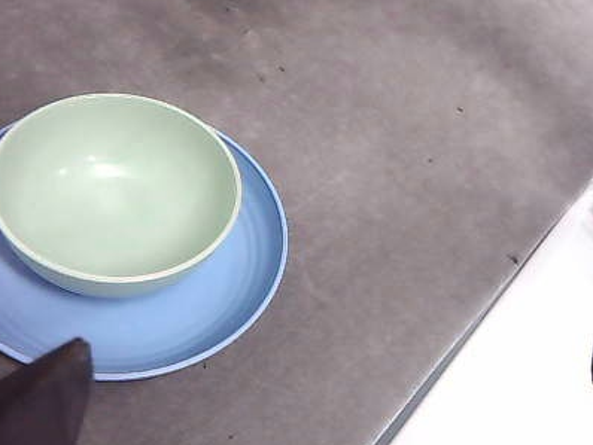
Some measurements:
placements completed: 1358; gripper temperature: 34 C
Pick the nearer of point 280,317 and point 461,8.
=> point 280,317
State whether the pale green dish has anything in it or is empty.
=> Empty
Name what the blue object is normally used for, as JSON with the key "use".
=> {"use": "serving or holding food"}
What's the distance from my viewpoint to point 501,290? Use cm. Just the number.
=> 49.2
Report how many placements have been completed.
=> 1358 placements have been completed.
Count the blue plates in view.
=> There is one blue plate in view.
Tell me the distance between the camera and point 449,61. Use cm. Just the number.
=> 64.3
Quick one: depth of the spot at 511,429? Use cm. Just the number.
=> 43.2
